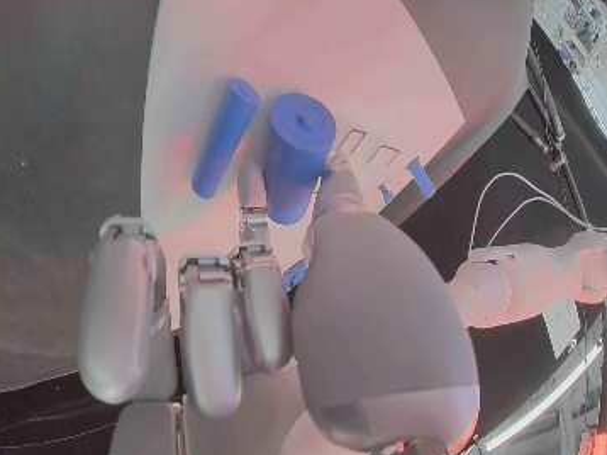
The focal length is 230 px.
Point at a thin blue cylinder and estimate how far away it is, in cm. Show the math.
Pixel: (226, 136)
Edge pixels: (202, 197), (247, 84)
Span in the image = sqrt((247 - 202)^2 + (197 - 84)^2) = 122 px
Actual span: about 4.8 cm
Distance = focal length * actual span / span in the image = 230 * 4.8 / 122 = 9.0 cm
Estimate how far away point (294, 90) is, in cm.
10.4
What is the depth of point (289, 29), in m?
0.078
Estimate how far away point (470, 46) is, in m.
0.143
